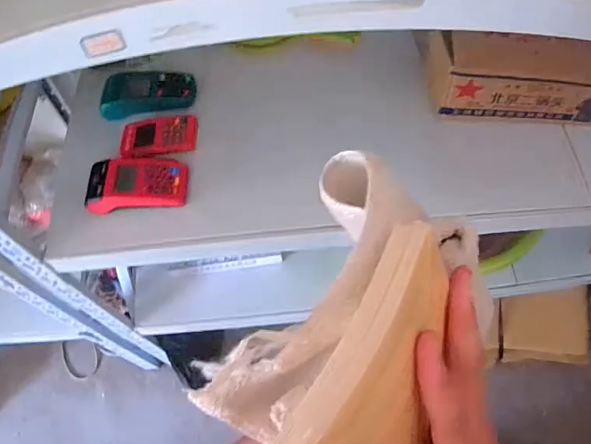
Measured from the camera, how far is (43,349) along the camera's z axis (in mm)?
1441

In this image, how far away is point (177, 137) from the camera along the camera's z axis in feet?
2.495

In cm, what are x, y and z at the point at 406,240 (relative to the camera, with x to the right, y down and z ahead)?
(4.9, 0.8, 20.8)

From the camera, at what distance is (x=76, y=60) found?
13.80 inches

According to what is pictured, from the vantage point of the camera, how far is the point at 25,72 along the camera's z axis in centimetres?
34.9

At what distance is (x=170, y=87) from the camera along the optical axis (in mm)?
792

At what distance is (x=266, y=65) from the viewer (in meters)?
0.835

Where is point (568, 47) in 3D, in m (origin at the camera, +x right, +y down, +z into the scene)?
(0.431, -0.286, 0.631)

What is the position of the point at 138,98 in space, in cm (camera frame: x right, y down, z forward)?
(-27.1, -22.0, 78.2)

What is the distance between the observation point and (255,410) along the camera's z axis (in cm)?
22.1

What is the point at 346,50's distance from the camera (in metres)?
0.854

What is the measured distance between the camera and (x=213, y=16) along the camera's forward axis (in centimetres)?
35.0
